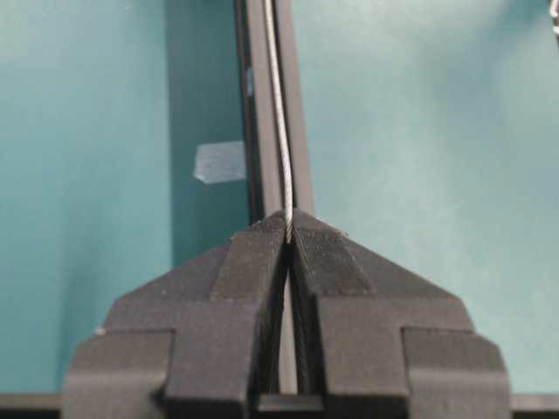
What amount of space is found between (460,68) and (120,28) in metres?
0.18

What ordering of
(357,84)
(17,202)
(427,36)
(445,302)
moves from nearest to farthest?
(445,302), (17,202), (357,84), (427,36)

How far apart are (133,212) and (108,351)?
16.3 cm

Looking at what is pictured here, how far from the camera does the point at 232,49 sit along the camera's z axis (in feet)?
0.85

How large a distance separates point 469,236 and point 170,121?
15.1cm

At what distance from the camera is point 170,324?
6.4cm

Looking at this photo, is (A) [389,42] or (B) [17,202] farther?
(A) [389,42]

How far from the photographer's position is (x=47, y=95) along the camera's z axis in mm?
223

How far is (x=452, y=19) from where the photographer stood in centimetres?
31.6

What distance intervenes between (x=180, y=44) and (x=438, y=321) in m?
0.21

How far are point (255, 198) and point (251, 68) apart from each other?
51mm

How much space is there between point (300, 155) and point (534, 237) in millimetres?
143

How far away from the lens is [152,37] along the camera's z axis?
24.8 cm

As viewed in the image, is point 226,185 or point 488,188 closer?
point 226,185

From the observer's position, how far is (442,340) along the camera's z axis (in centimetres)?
6.2

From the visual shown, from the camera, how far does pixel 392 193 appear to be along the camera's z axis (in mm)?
262

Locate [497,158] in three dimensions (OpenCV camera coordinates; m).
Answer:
(0.119, -0.025, 0.291)

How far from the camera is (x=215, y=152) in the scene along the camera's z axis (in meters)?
0.24

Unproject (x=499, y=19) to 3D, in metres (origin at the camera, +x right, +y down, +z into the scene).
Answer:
(0.136, -0.111, 0.329)

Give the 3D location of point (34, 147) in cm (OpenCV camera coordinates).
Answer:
(-9.1, -2.3, 21.5)

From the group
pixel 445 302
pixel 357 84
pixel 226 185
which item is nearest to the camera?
pixel 445 302

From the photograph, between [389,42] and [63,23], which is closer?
[63,23]

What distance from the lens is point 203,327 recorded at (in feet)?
0.21
